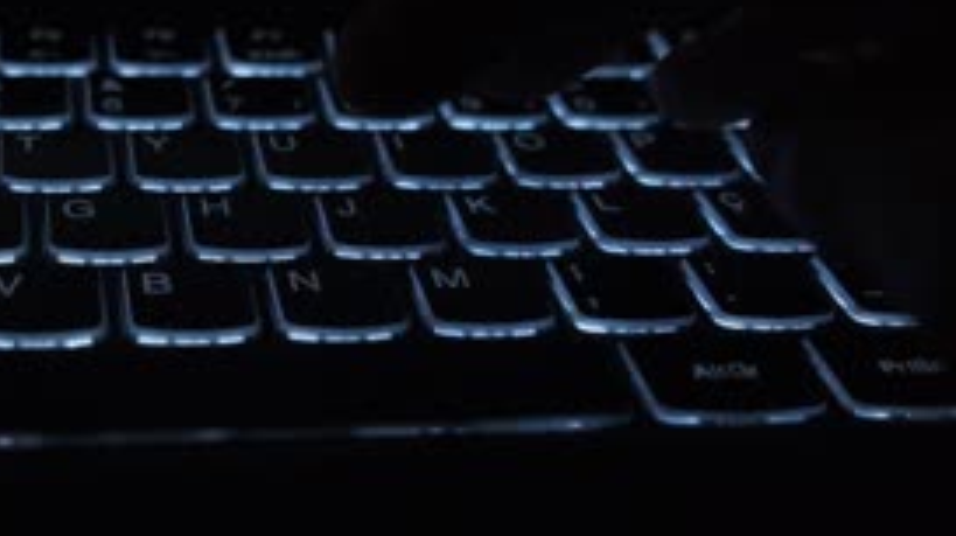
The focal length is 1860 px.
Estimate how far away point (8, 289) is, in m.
0.219
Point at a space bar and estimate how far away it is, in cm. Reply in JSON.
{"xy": [208, 397], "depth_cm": 21.0}
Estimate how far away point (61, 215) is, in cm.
23.3
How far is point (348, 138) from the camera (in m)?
0.254
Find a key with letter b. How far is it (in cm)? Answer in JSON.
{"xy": [190, 306], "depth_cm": 22.0}
